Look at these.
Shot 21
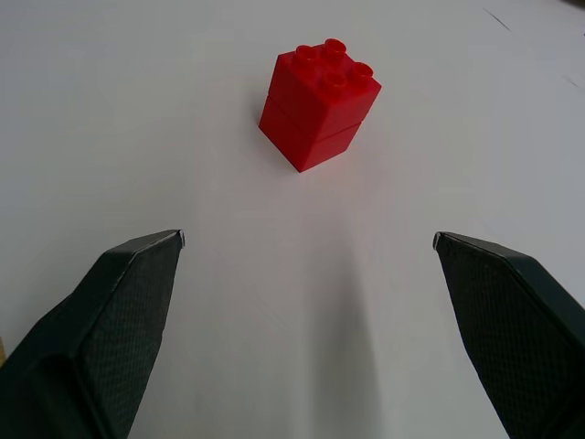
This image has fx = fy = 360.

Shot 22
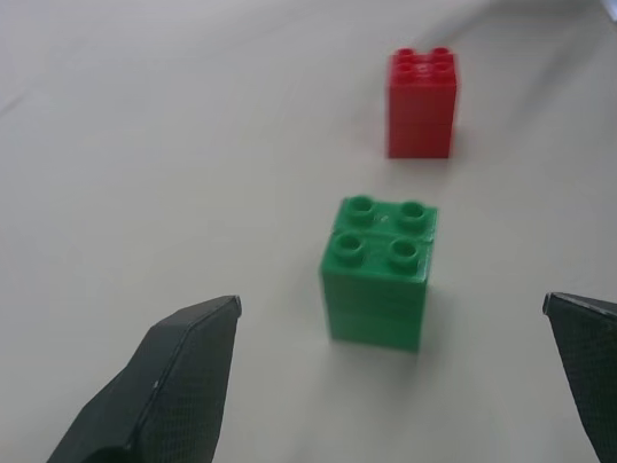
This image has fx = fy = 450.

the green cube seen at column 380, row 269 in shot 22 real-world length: 1.9 inches.
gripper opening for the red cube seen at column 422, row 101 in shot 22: 1.2 inches.
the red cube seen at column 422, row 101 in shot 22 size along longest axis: 1.9 inches.
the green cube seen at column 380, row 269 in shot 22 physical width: 1.2 inches.
